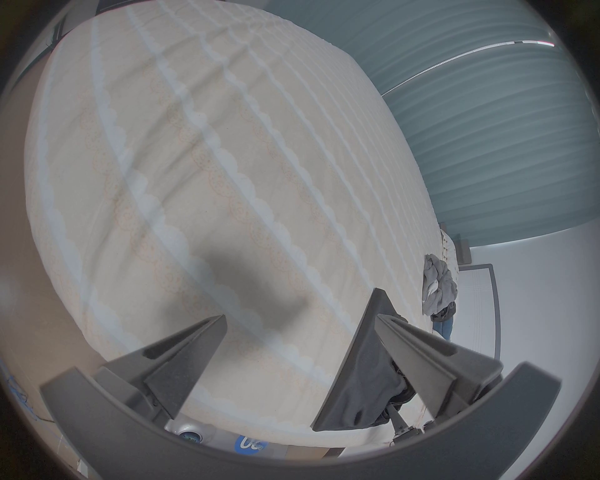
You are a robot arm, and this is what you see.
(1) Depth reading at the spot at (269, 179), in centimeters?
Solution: Approximately 15.7 cm
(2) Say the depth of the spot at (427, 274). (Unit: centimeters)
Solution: Approximately 47.3 cm
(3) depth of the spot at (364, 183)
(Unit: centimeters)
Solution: Approximately 28.4 cm
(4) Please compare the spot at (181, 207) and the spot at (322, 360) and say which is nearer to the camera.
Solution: The spot at (181, 207)
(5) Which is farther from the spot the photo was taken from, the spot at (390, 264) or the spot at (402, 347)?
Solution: The spot at (390, 264)
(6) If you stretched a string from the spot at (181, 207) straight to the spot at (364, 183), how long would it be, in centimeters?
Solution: Approximately 28.9 cm
